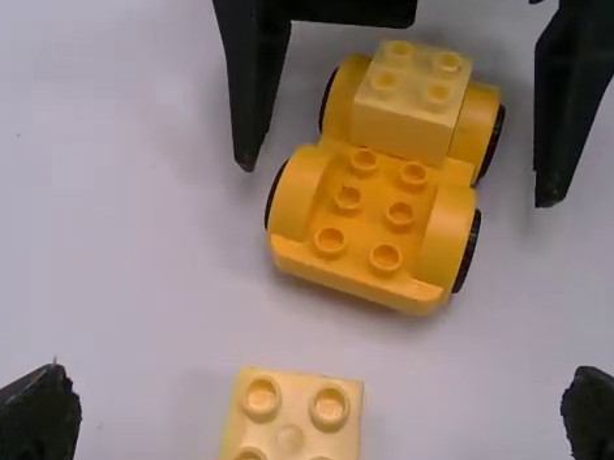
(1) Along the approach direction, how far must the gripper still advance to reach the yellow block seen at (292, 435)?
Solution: 12 mm
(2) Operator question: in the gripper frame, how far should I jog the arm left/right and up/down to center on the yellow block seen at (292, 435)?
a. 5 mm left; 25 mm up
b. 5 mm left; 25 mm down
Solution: b
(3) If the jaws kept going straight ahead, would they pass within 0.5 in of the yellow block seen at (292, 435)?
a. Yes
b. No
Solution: b
